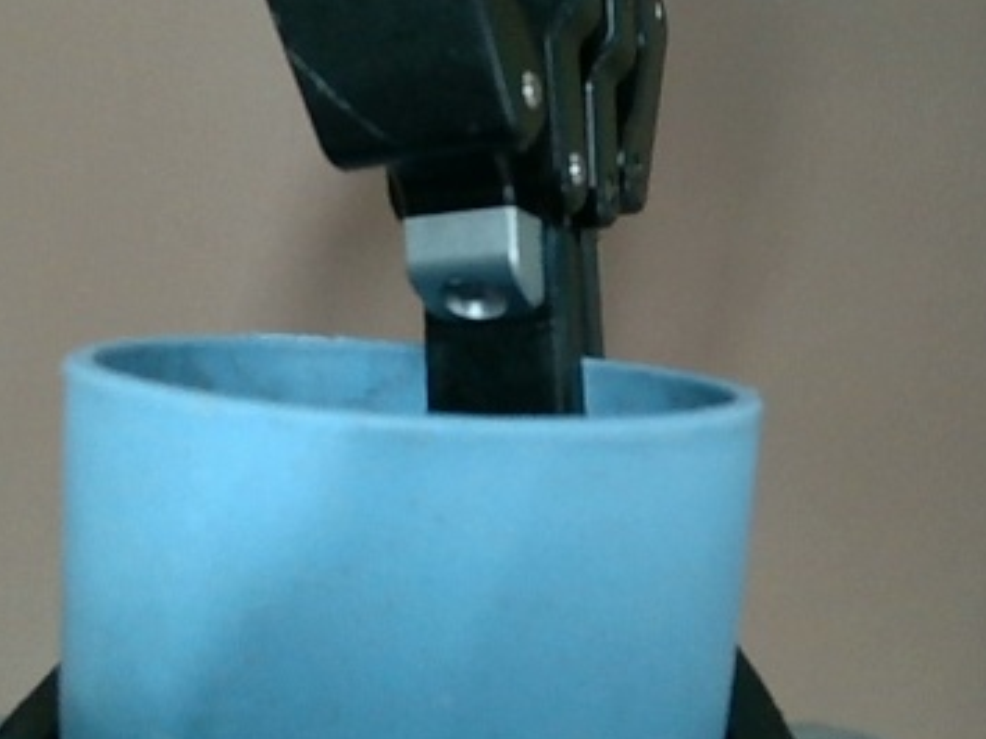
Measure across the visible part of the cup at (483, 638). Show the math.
Actual span: about 6.6 cm
Edges: (65, 631), (732, 643)
Span in pixels = sqrt((732 - 65)^2 + (643 - 631)^2) = 667 px
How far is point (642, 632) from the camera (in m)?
0.098
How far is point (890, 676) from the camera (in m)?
0.470
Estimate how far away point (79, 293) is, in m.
0.482
